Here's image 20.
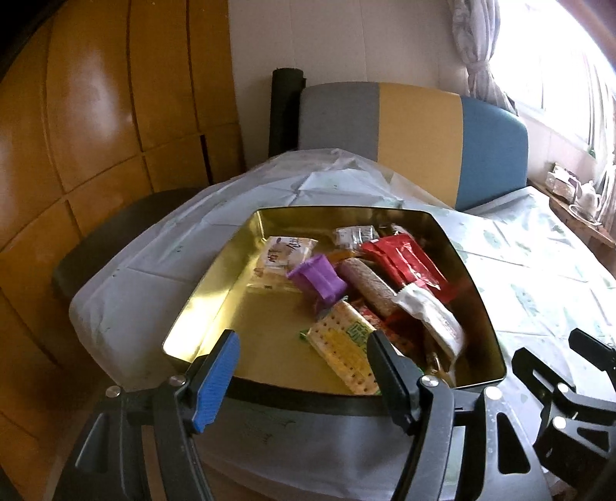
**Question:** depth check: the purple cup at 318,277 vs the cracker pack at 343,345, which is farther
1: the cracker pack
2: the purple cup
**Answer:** 2

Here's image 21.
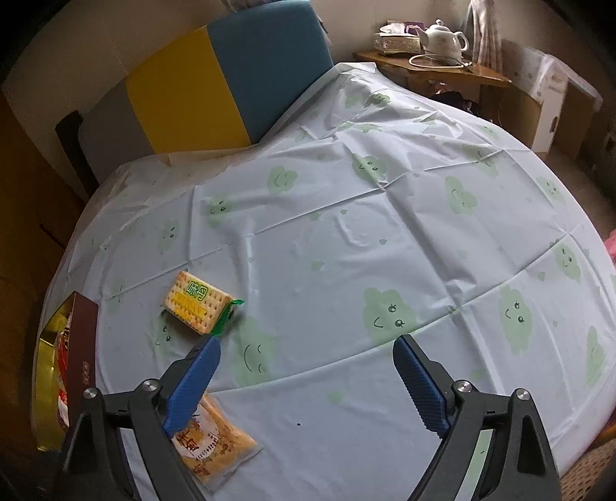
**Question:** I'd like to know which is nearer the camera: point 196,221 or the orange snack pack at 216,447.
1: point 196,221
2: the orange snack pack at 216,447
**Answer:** 2

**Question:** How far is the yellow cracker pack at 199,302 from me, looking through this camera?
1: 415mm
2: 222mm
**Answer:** 2

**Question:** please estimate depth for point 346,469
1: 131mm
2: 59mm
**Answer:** 1

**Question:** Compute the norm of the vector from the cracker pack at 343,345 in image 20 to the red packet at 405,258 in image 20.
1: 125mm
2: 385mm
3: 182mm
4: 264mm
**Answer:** 1

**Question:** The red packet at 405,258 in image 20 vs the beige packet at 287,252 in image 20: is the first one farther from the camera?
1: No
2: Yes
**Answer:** 1

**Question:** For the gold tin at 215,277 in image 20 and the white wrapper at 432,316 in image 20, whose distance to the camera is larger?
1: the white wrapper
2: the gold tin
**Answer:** 2

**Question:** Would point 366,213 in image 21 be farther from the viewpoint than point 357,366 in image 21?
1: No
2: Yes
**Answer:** 2

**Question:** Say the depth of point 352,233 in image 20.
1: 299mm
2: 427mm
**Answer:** 1

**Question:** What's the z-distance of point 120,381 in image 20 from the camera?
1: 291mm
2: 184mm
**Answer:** 2

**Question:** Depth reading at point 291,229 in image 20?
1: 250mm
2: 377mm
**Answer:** 2

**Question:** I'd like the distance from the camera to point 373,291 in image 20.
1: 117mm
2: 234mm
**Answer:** 2

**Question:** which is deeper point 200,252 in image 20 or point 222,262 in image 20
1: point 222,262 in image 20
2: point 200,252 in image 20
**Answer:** 2

